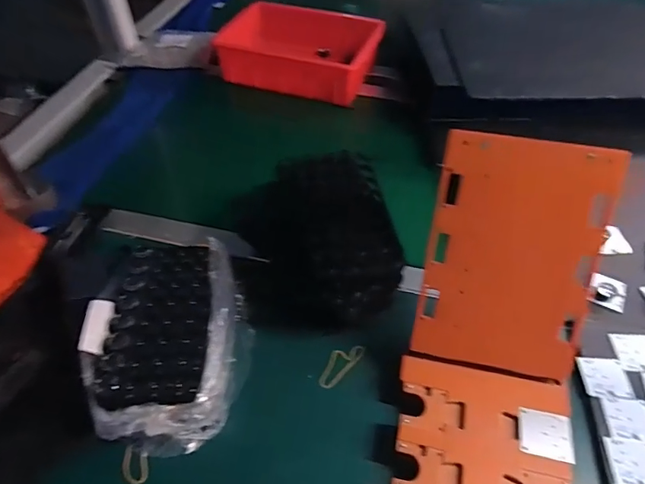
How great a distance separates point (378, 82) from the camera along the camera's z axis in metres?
0.943

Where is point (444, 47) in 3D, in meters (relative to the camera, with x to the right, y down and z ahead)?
(0.211, -0.335, 0.787)

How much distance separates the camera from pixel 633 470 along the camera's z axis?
44.4 centimetres

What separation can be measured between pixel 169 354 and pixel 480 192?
0.348 m

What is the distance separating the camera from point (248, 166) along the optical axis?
2.975 ft

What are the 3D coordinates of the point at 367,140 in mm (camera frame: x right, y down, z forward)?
(88, -198, 889)

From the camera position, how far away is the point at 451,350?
1.573 feet

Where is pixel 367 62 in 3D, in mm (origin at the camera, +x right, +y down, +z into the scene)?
(86, -342, 872)

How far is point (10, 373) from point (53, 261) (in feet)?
0.535

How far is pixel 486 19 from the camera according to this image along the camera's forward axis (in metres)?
0.871

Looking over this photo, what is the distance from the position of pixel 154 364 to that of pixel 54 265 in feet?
0.757

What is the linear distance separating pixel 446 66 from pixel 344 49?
29.5 cm

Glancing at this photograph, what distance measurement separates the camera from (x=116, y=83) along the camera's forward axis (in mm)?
920

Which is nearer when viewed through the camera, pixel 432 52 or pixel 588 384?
pixel 588 384

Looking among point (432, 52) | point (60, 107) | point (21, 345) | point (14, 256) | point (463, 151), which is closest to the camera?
point (463, 151)

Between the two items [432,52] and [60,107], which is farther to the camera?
[60,107]

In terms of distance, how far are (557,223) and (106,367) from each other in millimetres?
454

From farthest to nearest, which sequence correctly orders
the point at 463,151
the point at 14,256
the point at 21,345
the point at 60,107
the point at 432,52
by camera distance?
the point at 60,107, the point at 432,52, the point at 14,256, the point at 21,345, the point at 463,151

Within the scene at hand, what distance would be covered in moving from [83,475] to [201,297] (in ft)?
0.678

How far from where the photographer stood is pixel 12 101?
1.107 metres

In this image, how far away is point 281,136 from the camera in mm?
895

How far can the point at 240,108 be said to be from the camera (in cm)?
89.4
